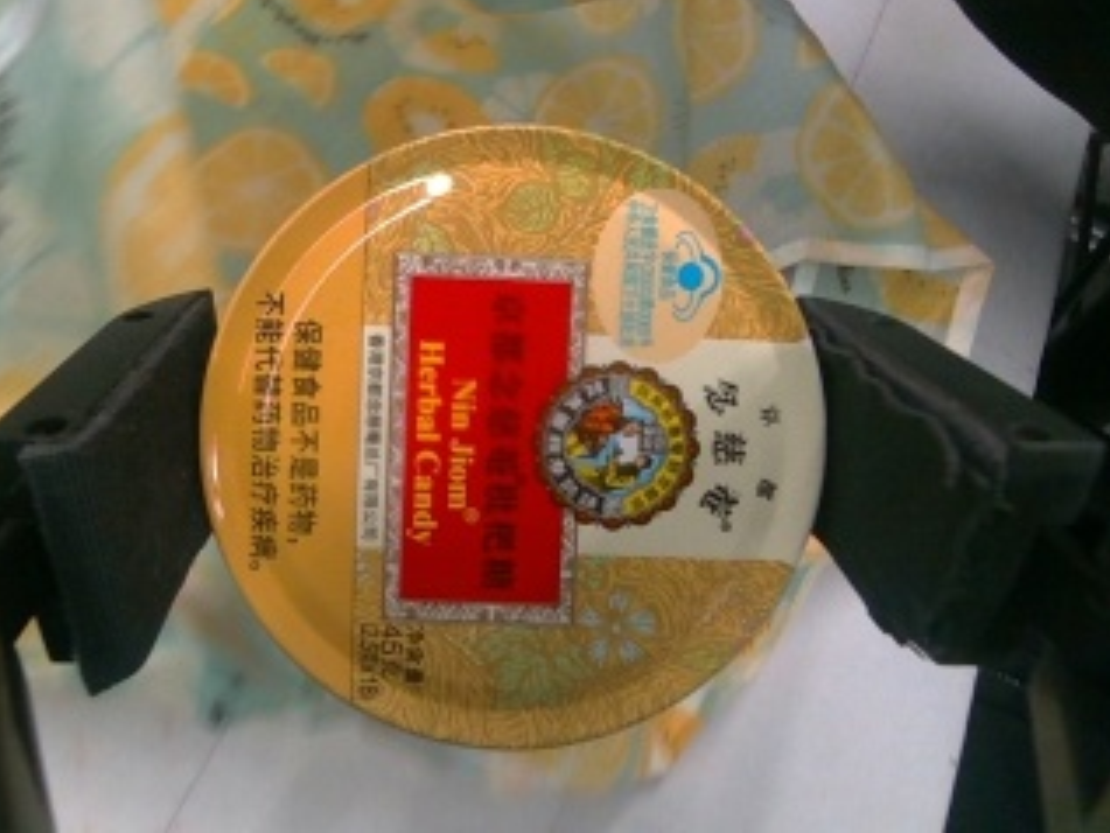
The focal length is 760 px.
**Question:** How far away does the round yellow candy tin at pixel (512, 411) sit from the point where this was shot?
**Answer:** That's 7.7 cm.

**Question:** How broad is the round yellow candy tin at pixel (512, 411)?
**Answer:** Looks like 6.3 cm.

